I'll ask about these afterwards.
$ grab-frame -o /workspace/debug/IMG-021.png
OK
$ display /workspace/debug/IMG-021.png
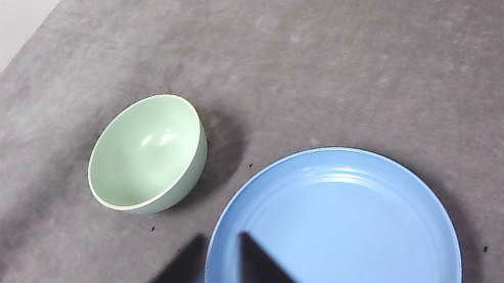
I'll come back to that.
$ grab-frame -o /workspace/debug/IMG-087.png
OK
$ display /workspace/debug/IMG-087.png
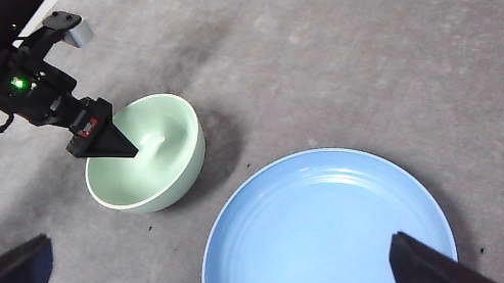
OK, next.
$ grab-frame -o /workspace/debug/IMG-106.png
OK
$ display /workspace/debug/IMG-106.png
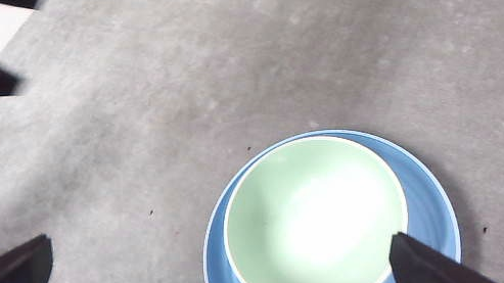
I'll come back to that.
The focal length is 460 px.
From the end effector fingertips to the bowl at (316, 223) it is 28.0 cm.
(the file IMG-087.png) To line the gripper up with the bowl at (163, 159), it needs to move 6.4 cm to the left.
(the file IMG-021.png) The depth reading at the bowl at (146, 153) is 53.4 cm.
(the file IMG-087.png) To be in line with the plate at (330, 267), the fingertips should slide 8.8 cm to the right.
